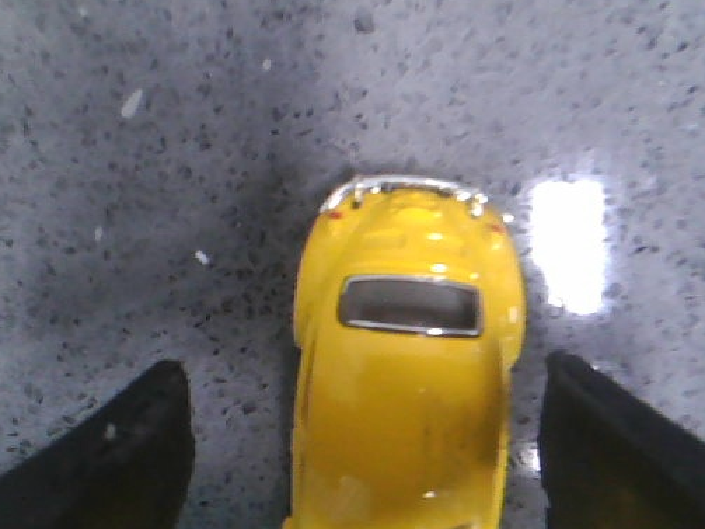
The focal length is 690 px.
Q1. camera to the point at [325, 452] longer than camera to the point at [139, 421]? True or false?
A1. true

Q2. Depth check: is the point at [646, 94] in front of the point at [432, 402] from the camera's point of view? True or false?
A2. false

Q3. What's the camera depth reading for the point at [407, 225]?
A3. 12.5 centimeters

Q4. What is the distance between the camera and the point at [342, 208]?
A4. 13.4 centimeters

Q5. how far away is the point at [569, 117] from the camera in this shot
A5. 14.3 centimeters

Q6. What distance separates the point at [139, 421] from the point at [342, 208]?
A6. 6.0 centimeters

